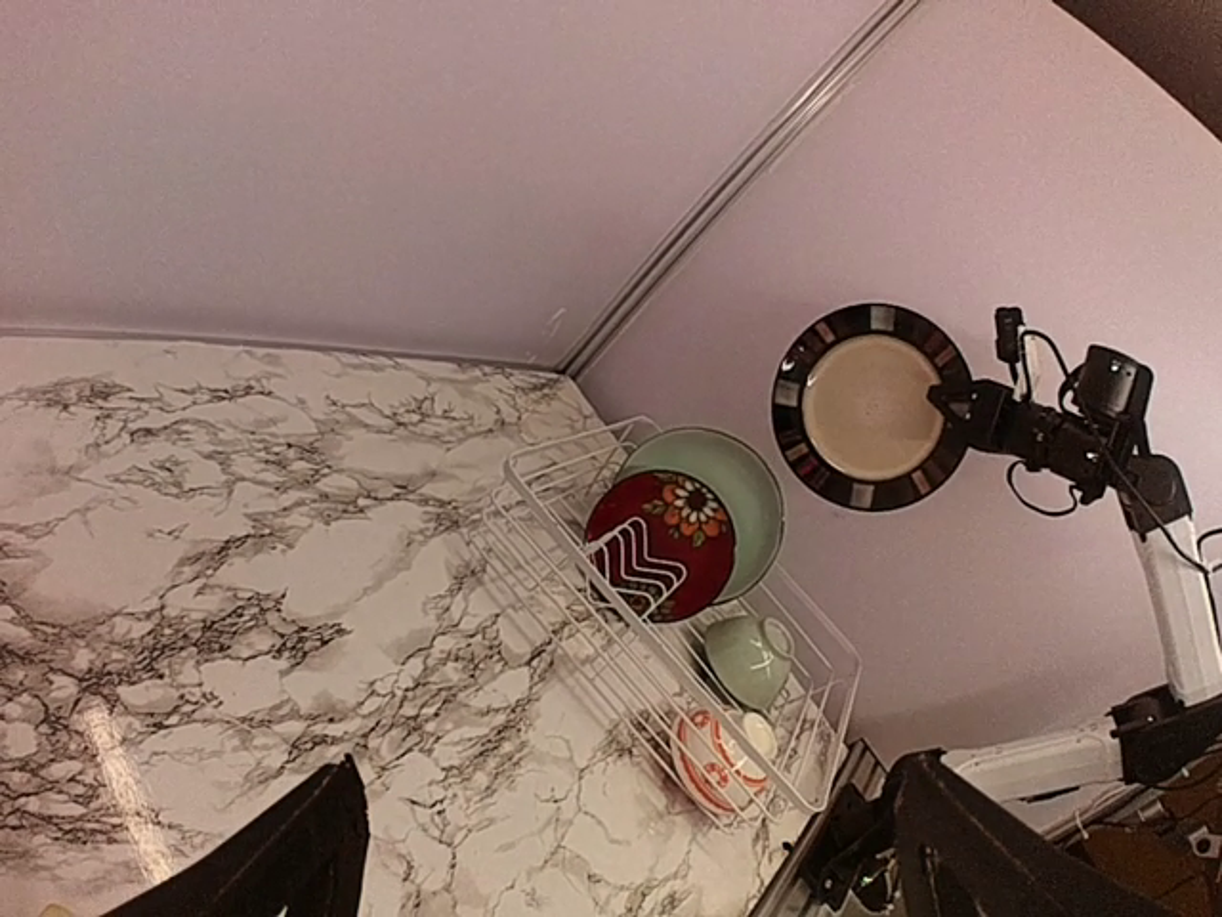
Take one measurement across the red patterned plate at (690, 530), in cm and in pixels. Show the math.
Physical size ~ 15.6 cm
Edges: (616, 486), (715, 597)
Size in the image = sqrt((715 - 616)**2 + (597 - 486)**2) = 149 px
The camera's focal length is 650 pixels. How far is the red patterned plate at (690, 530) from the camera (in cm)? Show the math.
Depth = focal length * physical size / size in the image = 650 * 15.6 / 149 = 68.1 cm
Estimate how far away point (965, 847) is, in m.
0.068
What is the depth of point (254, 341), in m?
0.590
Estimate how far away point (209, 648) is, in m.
0.352
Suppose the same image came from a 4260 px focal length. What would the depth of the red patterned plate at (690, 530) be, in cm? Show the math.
Depth = focal length * physical size / size in the image = 4260 * 15.6 / 149 = 446.0 cm
